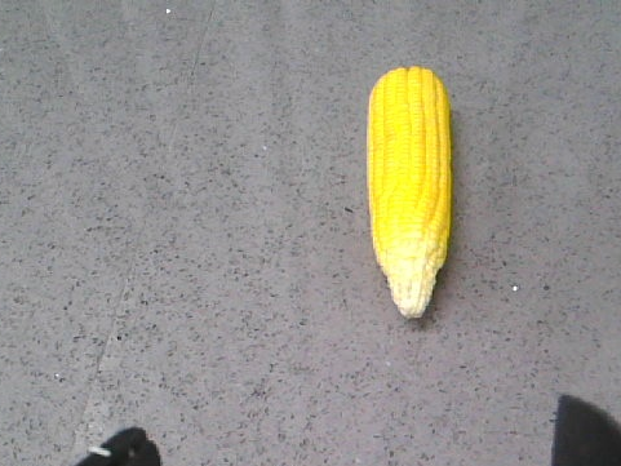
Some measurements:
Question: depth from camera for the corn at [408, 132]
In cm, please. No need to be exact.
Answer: About 37 centimetres.

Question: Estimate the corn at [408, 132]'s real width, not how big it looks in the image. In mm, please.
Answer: About 44 millimetres.

